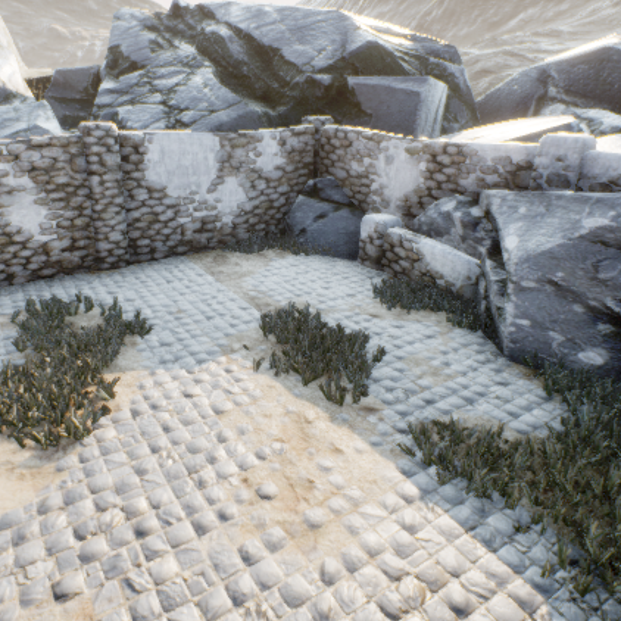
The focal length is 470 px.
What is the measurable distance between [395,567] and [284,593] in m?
1.02

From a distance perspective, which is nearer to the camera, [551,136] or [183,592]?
[183,592]

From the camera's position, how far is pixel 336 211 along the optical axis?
12351mm

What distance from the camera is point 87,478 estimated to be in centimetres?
504

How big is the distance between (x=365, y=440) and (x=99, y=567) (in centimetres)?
315

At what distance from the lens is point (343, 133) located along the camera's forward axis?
1194 cm

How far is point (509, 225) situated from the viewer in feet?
27.2

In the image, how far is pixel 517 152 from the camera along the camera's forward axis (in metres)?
9.05

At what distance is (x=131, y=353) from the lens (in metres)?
7.29

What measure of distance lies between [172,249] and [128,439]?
6539 millimetres

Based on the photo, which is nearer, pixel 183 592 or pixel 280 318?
pixel 183 592

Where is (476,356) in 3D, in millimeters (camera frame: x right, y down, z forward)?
(2572, 690, 7966)

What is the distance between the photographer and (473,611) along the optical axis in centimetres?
427

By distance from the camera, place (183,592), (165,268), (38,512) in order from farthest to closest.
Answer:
(165,268) > (38,512) > (183,592)

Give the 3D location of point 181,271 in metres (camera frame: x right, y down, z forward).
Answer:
(-3.00, -0.92, 10.54)

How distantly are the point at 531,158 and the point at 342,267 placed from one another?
14.6ft

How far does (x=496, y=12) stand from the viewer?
66.7 meters

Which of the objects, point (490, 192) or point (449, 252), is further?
point (449, 252)

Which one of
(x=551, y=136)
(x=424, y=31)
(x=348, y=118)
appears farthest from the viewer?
(x=424, y=31)

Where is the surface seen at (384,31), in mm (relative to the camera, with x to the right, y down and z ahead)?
(2665, -10178, 16663)

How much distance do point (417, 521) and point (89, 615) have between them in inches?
120

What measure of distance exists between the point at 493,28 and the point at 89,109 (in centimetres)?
6591

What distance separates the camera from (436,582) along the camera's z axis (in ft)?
14.6
